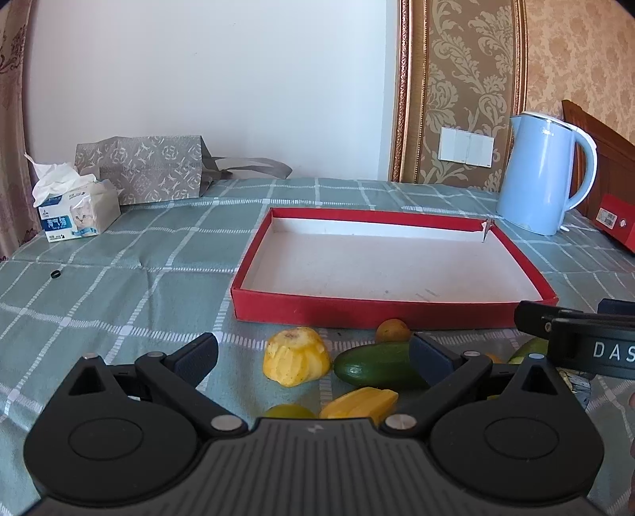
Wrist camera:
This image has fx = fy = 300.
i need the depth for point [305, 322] 0.239 meters
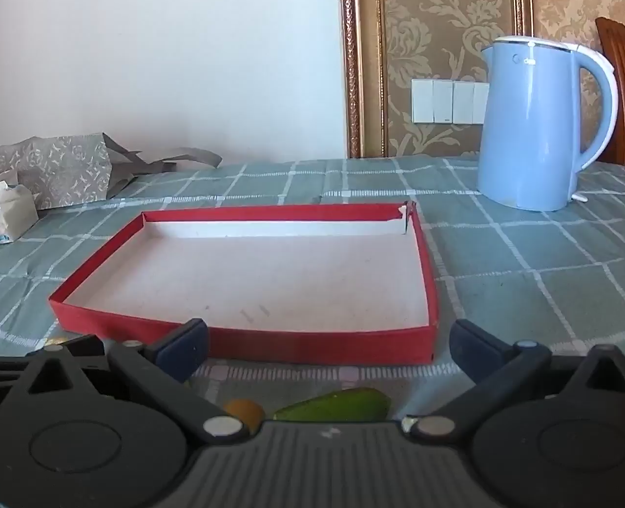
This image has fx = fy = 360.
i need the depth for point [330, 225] 0.384 meters
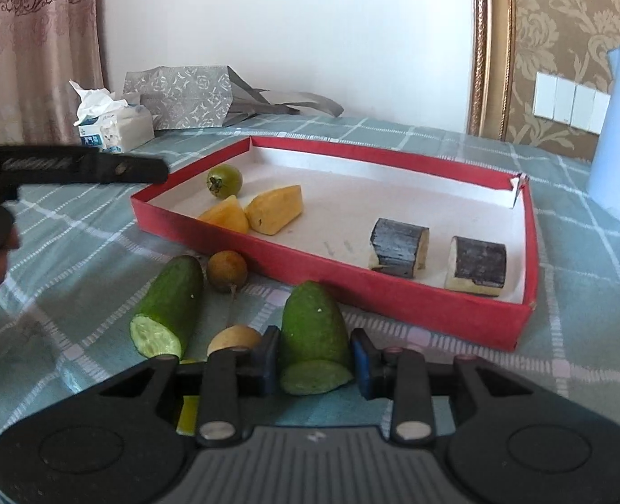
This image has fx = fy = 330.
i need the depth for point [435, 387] 0.084 meters
